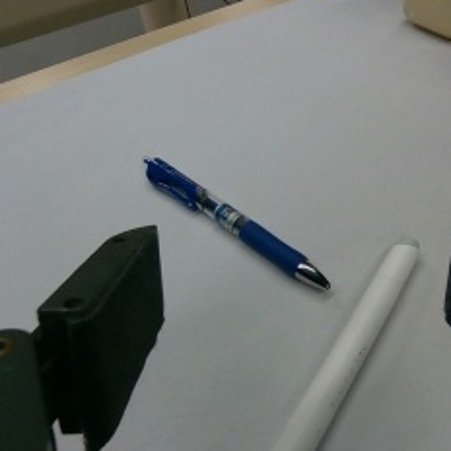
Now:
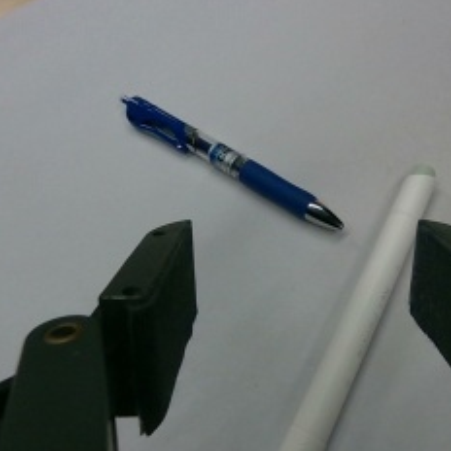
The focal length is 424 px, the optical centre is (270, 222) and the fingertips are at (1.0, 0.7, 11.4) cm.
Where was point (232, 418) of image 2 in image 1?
out of view
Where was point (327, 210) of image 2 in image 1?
[317, 271]
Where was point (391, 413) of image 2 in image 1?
out of view
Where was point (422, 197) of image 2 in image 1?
[406, 265]
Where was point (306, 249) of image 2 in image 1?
[294, 305]
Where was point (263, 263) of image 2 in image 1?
[252, 315]
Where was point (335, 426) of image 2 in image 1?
out of view
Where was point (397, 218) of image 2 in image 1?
[381, 282]
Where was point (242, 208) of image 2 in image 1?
[238, 264]
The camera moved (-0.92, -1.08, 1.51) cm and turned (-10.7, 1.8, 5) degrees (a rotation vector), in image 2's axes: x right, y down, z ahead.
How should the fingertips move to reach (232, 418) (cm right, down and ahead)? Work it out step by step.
Same point in image 1: out of view, so can't triangulate
Depth ≈ 15.0 cm
Right of the camera = (x - centre x) * depth / focal length = (232 - 270) * 15.0 / 424 = -1.3 cm
Down from the camera = (y - centre y) * depth / focal length = (418 - 222) * 15.0 / 424 = 6.9 cm
From the fingertips = (right, down, depth) - fingertips = (-1.3, 6.9, 15.0) - (1.0, 0.7, 11.4) = (-2.3, 6.2, 3.6) cm
Is that point where the fingertips would close? no
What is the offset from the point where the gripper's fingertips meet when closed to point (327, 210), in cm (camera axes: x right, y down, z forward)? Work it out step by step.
Same point in image 1: (317, 271)
Lens distortion: small
With the camera's turn undone = (317, 271) rotated by (10.7, -1.8, -5) degrees = (304, 188)
Parallax in x = 304 - 327 = -23 px
Pixels from centre = 304 - 270 = 34 px
Depth = (focal length * move right - pixels from centre * move ahead) / parallax = (424 * (-0.92) - 34 * 1.51) / (-23) = (-390.08 - 51.34) / (-23) = -441.42 / (-23) = 19.2 cm
Right of the camera = (x - centre x) * depth / focal length = (327 - 270) * 19.2 / 424 = 2.6 cm
Down from the camera = (y - centre y) * depth / focal length = (210 - 222) * 19.2 / 424 = -0.5 cm
From the fingertips = (right, down, depth) - fingertips = (2.6, -0.5, 19.2) - (1.0, 0.7, 11.4) = (1.6, -1.2, 7.8) cm
Is that point where the fingertips would close? no
